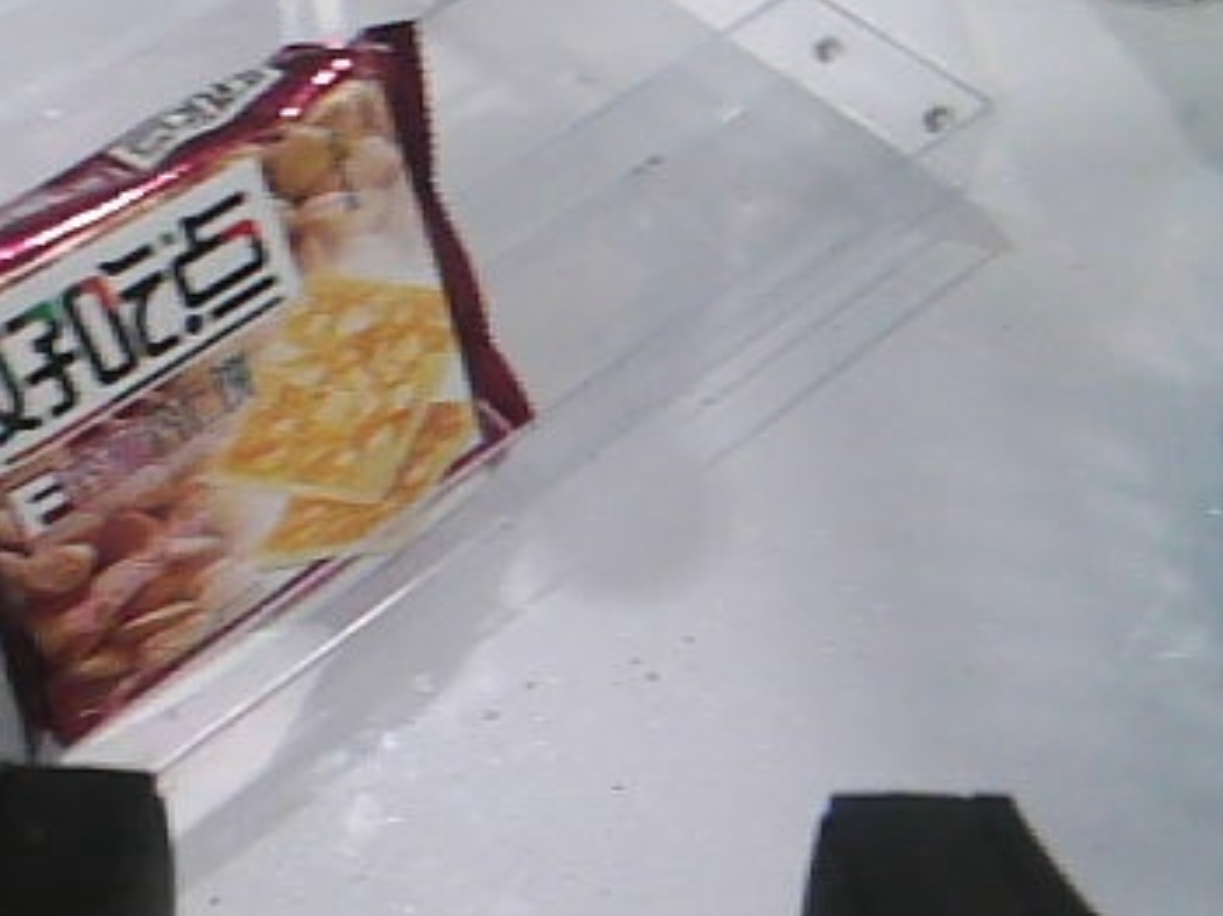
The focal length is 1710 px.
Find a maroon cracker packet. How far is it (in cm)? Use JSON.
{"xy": [186, 382], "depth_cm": 36.8}
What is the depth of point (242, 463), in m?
0.387
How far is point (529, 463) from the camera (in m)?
0.462
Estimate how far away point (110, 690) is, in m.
0.392
